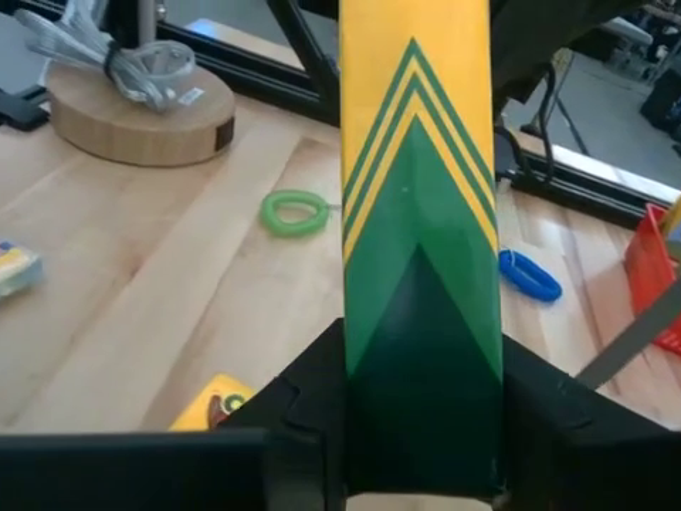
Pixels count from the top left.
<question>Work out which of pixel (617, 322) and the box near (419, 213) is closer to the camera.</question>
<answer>box near (419, 213)</answer>
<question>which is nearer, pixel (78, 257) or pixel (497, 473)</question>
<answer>pixel (497, 473)</answer>
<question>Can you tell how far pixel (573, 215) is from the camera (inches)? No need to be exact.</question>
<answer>20</answer>
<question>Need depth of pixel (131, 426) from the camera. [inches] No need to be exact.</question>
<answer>8</answer>
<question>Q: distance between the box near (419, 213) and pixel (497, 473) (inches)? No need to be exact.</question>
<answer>2</answer>
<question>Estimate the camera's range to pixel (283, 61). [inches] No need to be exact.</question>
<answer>23</answer>
